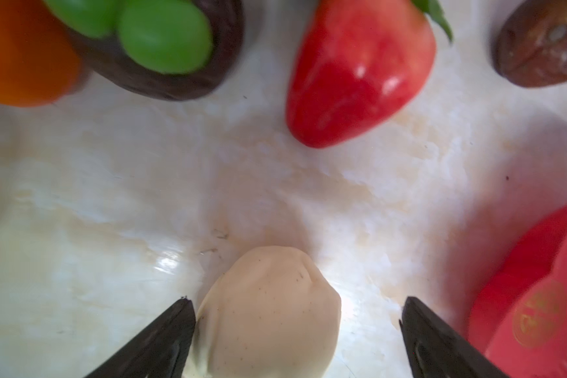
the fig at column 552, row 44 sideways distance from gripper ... 0.137 m right
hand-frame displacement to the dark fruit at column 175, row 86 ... 0.044 m left; 0.083 m up; 0.025 m forward
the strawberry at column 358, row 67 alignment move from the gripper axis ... 0.025 m right; 0.089 m up
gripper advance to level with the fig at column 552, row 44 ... 0.073 m
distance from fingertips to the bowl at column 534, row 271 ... 0.141 m
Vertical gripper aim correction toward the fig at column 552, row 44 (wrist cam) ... up
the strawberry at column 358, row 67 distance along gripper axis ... 0.035 m
